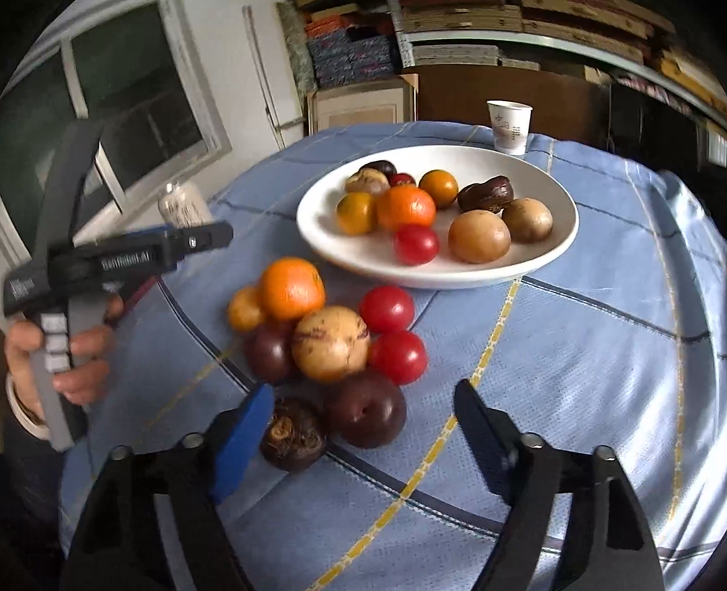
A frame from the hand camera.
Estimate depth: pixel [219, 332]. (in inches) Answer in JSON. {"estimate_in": 8.3}
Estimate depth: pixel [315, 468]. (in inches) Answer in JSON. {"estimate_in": 4.9}
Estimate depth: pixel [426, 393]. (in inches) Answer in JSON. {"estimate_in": 5.8}
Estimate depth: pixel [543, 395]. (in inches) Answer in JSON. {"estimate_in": 5.0}
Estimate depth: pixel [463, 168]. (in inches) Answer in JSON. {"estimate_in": 12.0}
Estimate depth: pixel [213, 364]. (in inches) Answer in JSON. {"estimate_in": 7.4}
